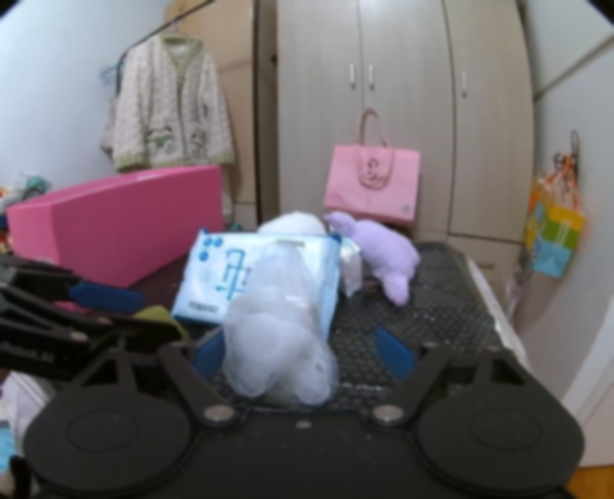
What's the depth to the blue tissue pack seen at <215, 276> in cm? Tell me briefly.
Roughly 21.2 cm from the viewpoint.

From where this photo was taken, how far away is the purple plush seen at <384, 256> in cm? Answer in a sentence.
It's roughly 25.0 cm from the lens.

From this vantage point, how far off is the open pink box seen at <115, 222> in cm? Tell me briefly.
Depth: 24.1 cm.

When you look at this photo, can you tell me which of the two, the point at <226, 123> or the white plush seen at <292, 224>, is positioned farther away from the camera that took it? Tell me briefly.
Looks like the point at <226, 123>.

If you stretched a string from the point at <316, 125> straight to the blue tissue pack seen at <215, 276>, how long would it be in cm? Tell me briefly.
~98.0 cm

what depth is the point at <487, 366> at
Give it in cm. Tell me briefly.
Maybe 7.1 cm.

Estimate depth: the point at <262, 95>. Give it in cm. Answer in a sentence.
I'd say 117.9 cm.

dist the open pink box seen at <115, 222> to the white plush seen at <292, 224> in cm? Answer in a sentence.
I get 17.8 cm.

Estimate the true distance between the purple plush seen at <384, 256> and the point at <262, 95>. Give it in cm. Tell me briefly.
About 126.1 cm, straight-line.

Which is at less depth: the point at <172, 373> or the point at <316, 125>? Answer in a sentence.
The closer one is the point at <172, 373>.

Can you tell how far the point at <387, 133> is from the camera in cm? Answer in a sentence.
I'd estimate 94.0 cm.

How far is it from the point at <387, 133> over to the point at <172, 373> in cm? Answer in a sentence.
They're about 107.1 cm apart.

